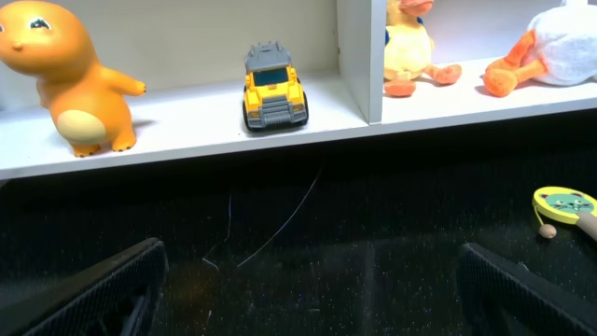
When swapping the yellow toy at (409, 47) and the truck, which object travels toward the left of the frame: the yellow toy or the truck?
The yellow toy.

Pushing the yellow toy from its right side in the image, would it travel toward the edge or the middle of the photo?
The middle.

